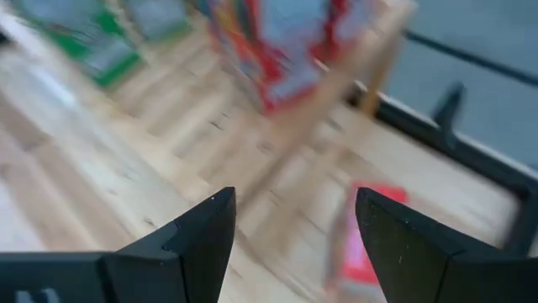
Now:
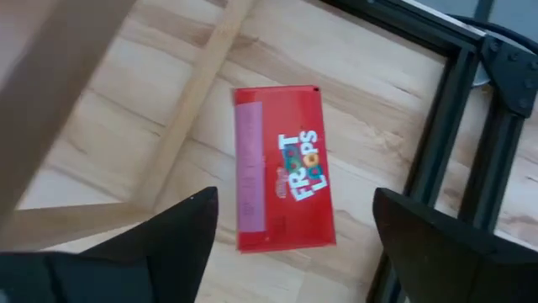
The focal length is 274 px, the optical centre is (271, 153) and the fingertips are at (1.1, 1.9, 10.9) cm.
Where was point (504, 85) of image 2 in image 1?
out of view
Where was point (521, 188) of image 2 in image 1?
out of view
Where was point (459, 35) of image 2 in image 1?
[531, 182]
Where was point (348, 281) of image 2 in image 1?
out of view
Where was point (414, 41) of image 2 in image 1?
[487, 179]
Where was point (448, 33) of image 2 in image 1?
[525, 181]
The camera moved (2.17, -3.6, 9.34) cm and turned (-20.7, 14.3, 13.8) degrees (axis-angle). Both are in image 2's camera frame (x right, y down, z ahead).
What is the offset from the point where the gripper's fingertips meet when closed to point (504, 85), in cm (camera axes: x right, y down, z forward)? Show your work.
In image 1: out of view, so can't triangulate
Depth by eye ≈ 23.6 cm
Right of the camera ≈ 20.4 cm
Down from the camera ≈ -5.9 cm
From the fingertips = (right, down, depth) − fingertips = (20.4, -5.9, 23.6) − (1.1, 1.9, 10.9) = (19.3, -7.8, 12.7) cm
Between the fingers? no
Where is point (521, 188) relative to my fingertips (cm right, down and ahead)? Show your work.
In image 1: out of view, so can't triangulate
Depth by eye ≈ 23.8 cm
Right of the camera ≈ 22.0 cm
Down from the camera ≈ 3.1 cm
From the fingertips = (right, down, depth) − fingertips = (22.0, 3.1, 23.8) − (1.1, 1.9, 10.9) = (20.9, 1.2, 12.9) cm
Between the fingers? no
